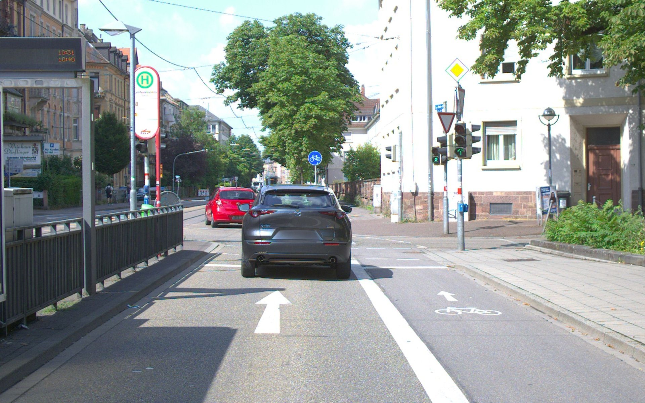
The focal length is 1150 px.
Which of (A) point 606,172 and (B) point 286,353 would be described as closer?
(B) point 286,353

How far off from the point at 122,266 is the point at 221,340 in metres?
5.44

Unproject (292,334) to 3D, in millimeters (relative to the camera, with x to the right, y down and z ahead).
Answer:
(-277, 1371, 11536)

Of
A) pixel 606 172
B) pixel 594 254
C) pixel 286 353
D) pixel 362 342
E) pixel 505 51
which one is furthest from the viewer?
pixel 606 172

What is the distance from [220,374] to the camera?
910 centimetres

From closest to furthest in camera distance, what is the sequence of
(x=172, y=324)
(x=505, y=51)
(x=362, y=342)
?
1. (x=362, y=342)
2. (x=172, y=324)
3. (x=505, y=51)

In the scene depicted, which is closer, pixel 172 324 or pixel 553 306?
pixel 172 324

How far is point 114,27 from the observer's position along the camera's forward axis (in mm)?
18925

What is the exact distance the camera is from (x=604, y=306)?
13668 millimetres

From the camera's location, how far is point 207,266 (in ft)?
69.8

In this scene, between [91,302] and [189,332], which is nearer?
[189,332]

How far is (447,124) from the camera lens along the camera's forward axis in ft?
133

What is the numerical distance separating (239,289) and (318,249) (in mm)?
1536

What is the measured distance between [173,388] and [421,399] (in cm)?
188

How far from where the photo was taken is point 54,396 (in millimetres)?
8204

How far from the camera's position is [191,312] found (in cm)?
1365

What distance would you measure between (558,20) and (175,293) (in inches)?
743

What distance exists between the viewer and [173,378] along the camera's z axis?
29.6 ft

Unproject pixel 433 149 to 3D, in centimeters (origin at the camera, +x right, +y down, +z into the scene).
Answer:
(400, -167, 4070)

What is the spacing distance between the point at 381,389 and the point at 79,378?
2.36 metres

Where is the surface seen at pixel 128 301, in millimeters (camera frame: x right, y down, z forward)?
(-2347, 1262, 14085)

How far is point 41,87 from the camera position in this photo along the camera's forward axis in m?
14.2

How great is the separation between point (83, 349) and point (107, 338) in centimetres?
61
